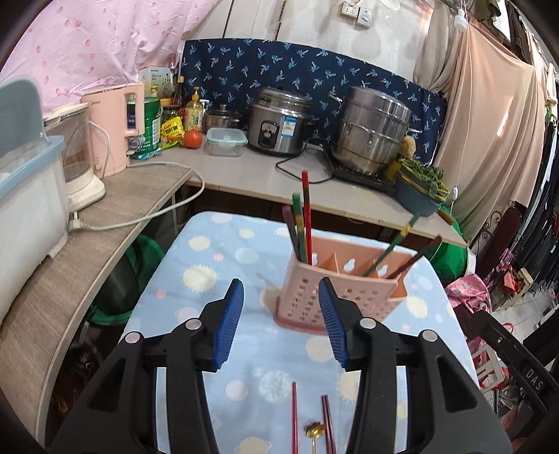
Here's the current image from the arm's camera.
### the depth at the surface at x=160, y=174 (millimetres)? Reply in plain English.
Along the camera's viewing axis, the surface at x=160, y=174 is 500 millimetres out.

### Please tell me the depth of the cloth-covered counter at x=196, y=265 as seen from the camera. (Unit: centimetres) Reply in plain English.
Seen from the camera, the cloth-covered counter at x=196, y=265 lies at a depth of 38.2 centimetres.

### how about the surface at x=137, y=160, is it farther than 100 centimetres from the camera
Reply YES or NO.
NO

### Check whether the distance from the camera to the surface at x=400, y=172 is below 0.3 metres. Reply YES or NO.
NO

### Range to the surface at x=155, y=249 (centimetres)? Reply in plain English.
The estimated depth of the surface at x=155, y=249 from the camera is 59.4 centimetres.

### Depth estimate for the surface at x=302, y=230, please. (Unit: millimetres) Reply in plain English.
Relative to the camera, the surface at x=302, y=230 sits at a depth of 207 millimetres.

